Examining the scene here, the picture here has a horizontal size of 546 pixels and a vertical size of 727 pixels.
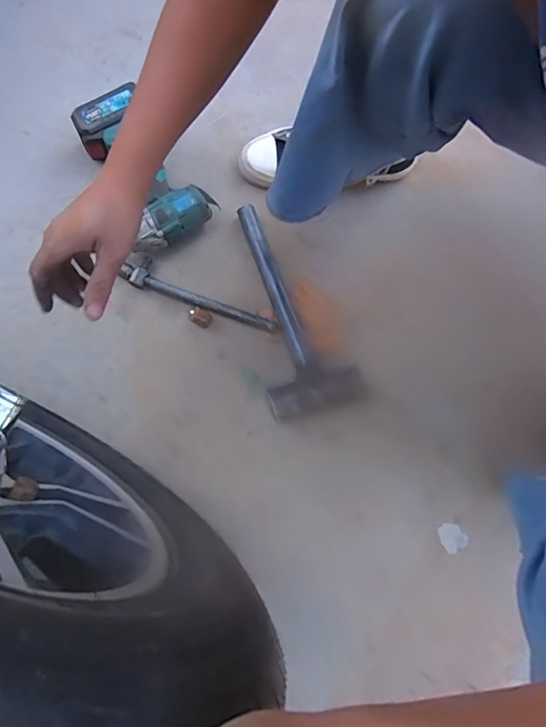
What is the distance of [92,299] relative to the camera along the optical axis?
14.28 inches

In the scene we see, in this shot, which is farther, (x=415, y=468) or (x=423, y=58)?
(x=415, y=468)

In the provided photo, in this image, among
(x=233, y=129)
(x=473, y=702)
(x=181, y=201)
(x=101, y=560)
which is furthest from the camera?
(x=233, y=129)

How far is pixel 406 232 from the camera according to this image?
2.279 ft

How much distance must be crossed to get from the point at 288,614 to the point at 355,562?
98 millimetres

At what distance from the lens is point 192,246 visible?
2.096 ft

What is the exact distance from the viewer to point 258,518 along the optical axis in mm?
596

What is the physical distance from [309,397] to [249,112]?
445 mm

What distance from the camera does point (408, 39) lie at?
0.857 feet

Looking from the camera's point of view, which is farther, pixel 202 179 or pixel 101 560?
pixel 202 179

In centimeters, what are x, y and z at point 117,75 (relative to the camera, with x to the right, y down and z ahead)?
(-26.2, -49.3, 65.7)

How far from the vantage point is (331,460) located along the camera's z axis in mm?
621

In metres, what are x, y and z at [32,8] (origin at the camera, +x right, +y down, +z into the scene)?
(-0.481, -0.721, 0.718)

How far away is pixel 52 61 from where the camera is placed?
27.57 inches

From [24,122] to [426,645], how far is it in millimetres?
895

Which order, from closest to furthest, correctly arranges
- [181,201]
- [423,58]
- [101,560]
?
1. [423,58]
2. [101,560]
3. [181,201]

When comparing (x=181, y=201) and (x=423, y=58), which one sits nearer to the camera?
(x=423, y=58)

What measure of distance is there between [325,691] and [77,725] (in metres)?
0.489

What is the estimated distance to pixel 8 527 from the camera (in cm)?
30.8

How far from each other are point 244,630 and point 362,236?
1.817 ft

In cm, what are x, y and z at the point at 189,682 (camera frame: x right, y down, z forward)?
(-3.6, 11.6, 19.7)

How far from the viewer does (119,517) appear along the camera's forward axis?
0.386 m

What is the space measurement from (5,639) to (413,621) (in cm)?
55.1
